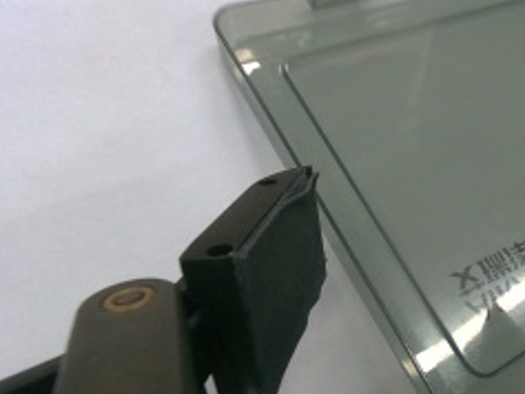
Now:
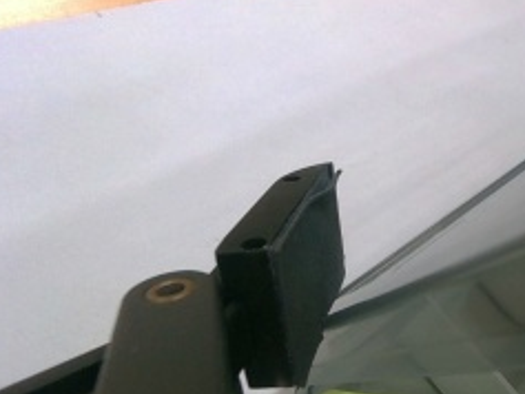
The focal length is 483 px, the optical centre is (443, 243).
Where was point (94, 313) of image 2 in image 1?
hidden
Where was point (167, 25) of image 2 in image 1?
out of view
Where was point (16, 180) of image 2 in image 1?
[173, 123]
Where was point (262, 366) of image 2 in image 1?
on the gripper
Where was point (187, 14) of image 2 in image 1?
out of view
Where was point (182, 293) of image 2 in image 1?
on the gripper
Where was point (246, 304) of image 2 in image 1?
on the gripper
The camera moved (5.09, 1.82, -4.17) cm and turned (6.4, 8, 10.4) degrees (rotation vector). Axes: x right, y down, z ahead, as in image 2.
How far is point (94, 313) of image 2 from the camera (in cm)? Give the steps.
Same point in image 1: hidden, so can't triangulate
Depth ~ 15.3 cm
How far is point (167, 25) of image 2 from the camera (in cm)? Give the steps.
Same point in image 1: out of view, so can't triangulate
Depth ~ 21.3 cm
